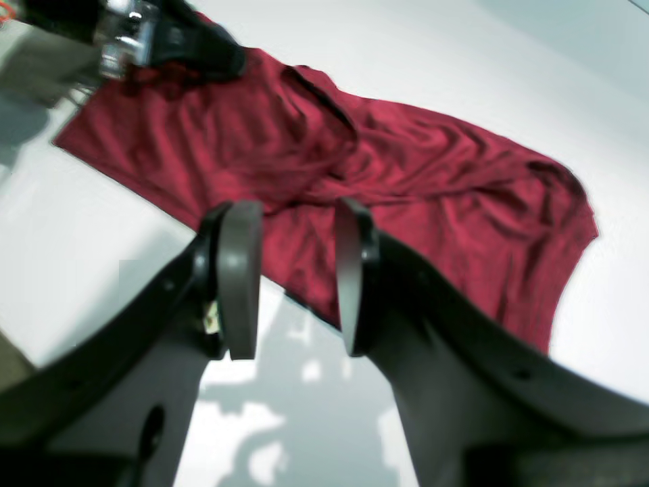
Q1. Estimate depth: pixel column 316, row 454. Answer in mm. Roughly is fine. Number only.
A1. 261

Q2. Estimate depth: pixel column 634, row 354. Answer in mm. Roughly is fine. Number only.
A2. 326

Q3. Estimate depth: pixel column 181, row 132. Answer in mm. Roughly is fine. Number only.
A3. 324

Q4. Estimate depth: pixel column 426, row 105. Answer in mm. Roughly is fine. Number only.
A4. 385

Q5. Estimate depth: pixel column 558, row 90. Answer in mm. Roughly is fine. Number only.
A5. 419

Q6. Estimate depth: pixel column 582, row 212. Answer in mm. Roughly is fine. Number only.
A6. 362

Q7. Could you estimate how far pixel column 289, row 314 is from the camera (mm)? Roughly is fine. Number only.
A7. 289

